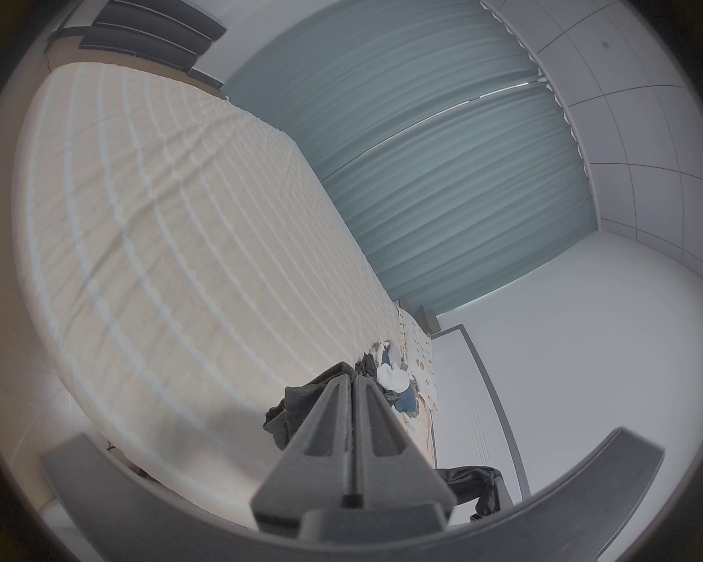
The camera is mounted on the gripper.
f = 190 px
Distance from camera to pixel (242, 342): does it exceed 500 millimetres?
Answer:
No
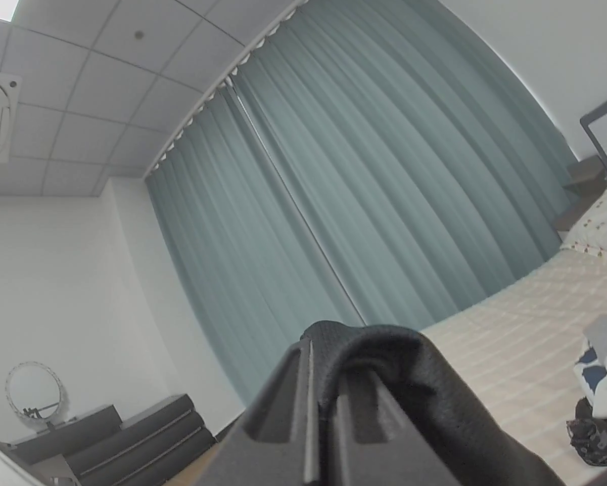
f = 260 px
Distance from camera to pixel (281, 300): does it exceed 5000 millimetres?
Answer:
No
